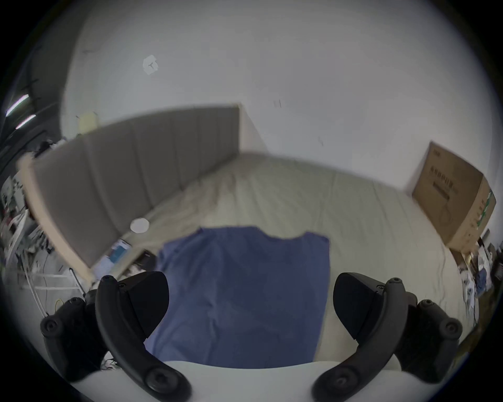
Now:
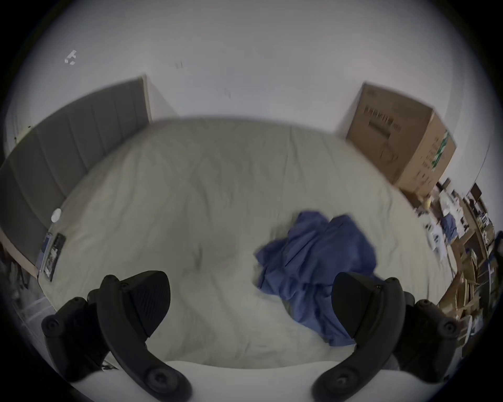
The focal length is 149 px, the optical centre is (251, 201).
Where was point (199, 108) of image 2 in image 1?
[291, 150]
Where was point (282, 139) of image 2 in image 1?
[372, 199]
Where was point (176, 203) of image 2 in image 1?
[316, 254]
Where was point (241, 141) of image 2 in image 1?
[344, 197]
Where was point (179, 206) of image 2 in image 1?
[319, 257]
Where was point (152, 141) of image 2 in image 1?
[259, 177]
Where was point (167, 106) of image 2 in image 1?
[260, 141]
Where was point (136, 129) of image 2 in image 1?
[229, 156]
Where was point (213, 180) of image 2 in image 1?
[339, 236]
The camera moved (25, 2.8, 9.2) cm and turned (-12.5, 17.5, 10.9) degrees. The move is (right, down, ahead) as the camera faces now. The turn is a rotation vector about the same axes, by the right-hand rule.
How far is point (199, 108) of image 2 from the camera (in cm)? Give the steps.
Same point in image 1: (291, 150)
Lens distortion: too large to triangulate
Depth by eye: about 84.9 cm
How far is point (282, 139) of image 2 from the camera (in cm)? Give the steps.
Same point in image 1: (372, 199)
Lens distortion: too large to triangulate
Depth by eye: about 65.5 cm
